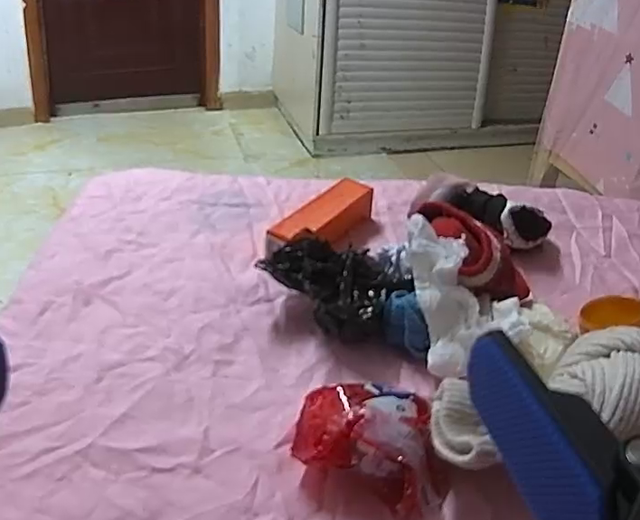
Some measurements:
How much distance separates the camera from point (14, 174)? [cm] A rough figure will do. 191 cm
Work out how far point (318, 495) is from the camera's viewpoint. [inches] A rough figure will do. 8 in
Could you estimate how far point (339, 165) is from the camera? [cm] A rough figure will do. 220 cm
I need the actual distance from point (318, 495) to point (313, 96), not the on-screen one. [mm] 2052 mm
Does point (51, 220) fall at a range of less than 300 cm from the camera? Yes
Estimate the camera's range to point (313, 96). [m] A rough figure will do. 2.13 m
